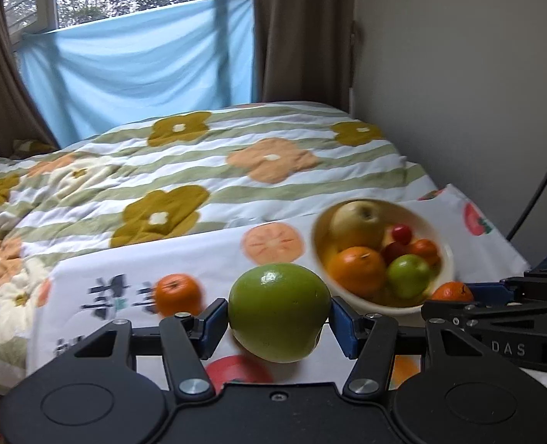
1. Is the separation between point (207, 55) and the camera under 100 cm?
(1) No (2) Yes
(1)
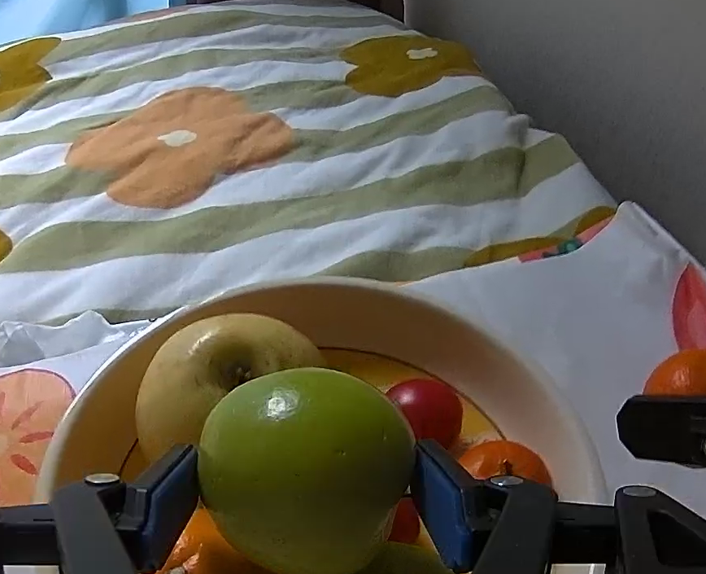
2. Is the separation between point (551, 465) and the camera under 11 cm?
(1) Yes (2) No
(2)
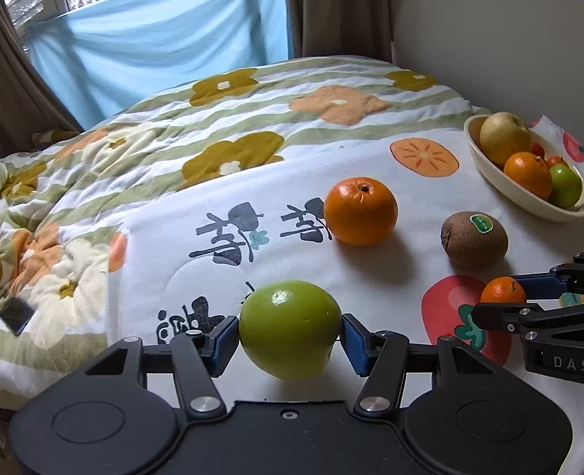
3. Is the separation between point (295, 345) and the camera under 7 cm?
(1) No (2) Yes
(1)
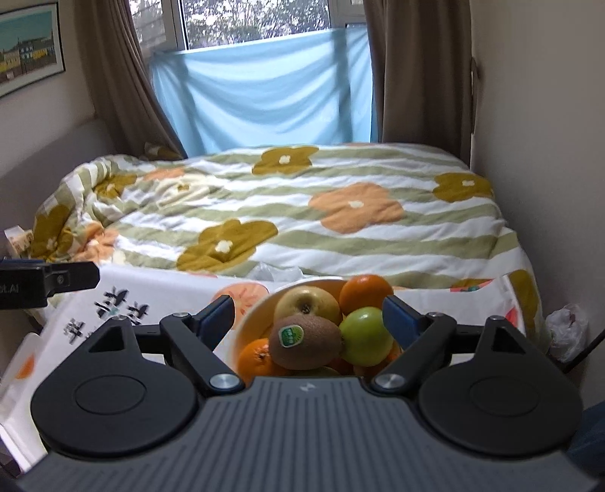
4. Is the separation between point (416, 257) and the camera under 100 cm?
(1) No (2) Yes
(2)
